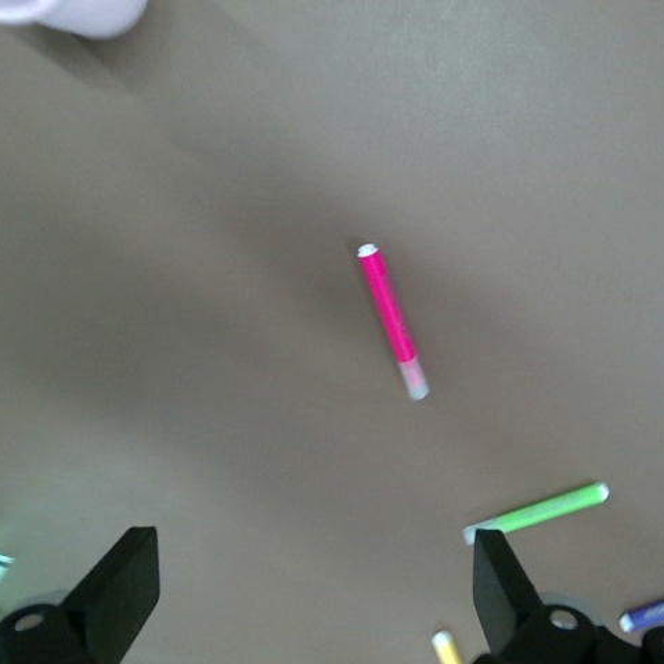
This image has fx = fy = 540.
Lining the jaws up with the pink marker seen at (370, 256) requires a translation of 2 cm to the right and 10 cm up.
To be level with the pink marker, the gripper must still advance 24 cm.
